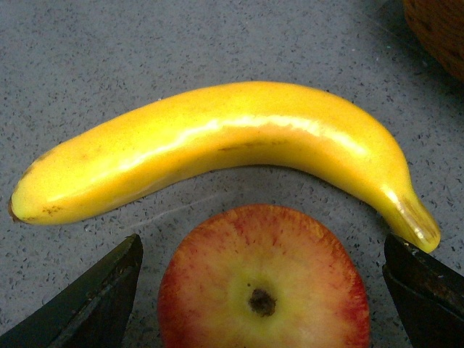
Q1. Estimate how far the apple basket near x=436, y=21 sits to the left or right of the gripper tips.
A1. 11.0 cm right

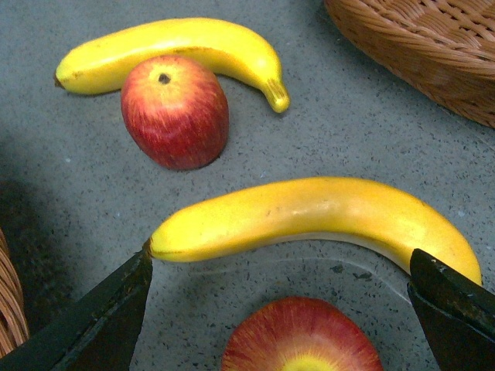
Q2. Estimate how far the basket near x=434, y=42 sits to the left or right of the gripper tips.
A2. 10.6 cm right

